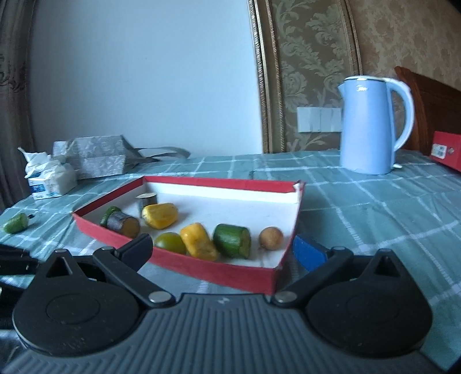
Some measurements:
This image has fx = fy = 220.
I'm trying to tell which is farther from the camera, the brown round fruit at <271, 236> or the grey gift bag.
the grey gift bag
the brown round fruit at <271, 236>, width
2.7cm
